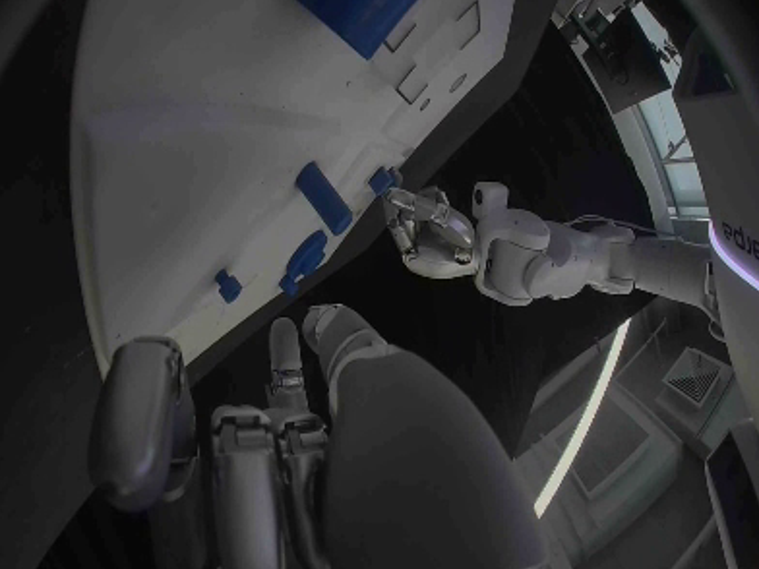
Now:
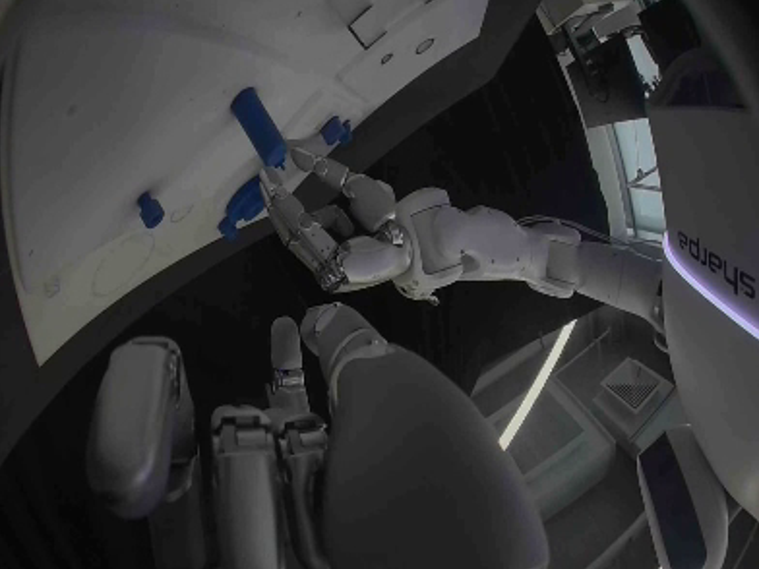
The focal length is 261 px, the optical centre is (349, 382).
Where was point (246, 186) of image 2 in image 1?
[305, 244]
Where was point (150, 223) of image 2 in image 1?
[229, 297]
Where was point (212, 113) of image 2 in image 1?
[279, 191]
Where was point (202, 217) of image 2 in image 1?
[266, 279]
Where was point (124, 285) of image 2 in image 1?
[198, 348]
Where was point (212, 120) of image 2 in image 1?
[280, 197]
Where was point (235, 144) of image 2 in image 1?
[299, 213]
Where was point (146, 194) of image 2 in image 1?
[223, 271]
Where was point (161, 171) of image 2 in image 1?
[235, 248]
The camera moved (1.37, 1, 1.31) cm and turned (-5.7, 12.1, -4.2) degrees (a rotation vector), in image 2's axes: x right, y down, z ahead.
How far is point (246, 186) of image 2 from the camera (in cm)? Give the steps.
Match in image 1: (305, 244)
Lens distortion: too large to triangulate
Estimated depth ≈ 22.8 cm
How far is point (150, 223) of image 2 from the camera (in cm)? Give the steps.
Match in image 1: (229, 297)
Lens distortion: too large to triangulate
Estimated depth ≈ 10.8 cm
